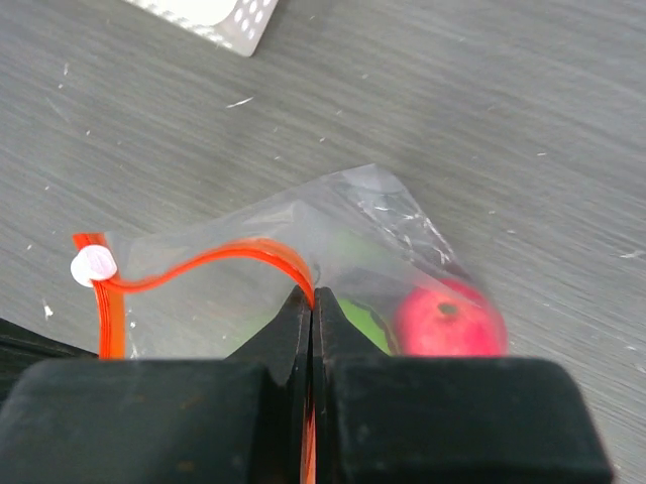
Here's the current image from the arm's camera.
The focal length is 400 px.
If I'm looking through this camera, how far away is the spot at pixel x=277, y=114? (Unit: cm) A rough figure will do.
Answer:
35 centimetres
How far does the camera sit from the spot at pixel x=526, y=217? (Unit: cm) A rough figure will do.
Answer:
31 centimetres
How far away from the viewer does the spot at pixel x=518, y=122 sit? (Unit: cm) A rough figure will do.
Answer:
31 centimetres
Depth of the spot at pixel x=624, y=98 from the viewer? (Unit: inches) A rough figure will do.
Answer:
12 inches
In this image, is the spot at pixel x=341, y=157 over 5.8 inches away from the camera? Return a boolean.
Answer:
true
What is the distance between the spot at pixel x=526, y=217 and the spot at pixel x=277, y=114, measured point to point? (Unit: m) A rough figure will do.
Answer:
0.22 metres
